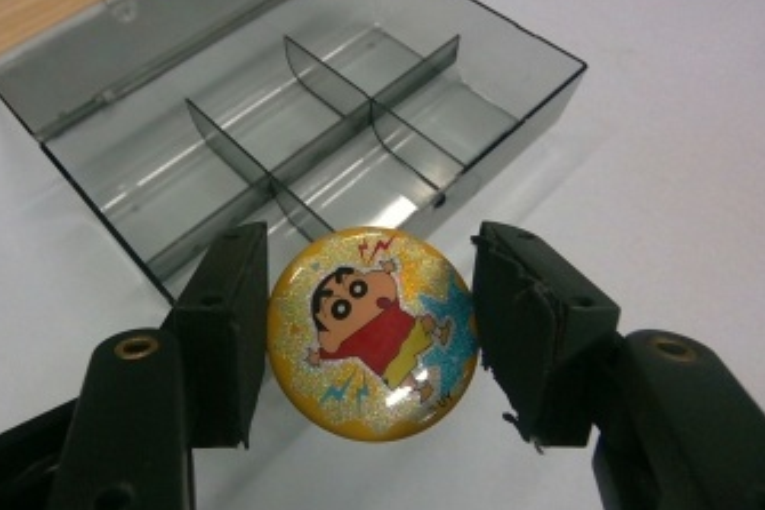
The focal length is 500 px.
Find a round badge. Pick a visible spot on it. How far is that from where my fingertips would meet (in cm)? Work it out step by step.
Where the fingertips would meet: pixel (370, 253), depth ≈ 11.2 cm
Round badge: pixel (371, 344), depth ≈ 8.7 cm
Ahead = object depth - fingertip depth = 8.7 - 11.2 = -2.5 cm
Right of the fingertips ≈ -0.2 cm
Down from the fingertips ≈ 1.5 cm
Straight-line distance = √(ahead² + right² + down²) = √((-2.5)² + (-0.2)² + 1.5²) = 2.9 cm
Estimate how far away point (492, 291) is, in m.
0.09
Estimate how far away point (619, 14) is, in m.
0.28
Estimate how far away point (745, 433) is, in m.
0.05
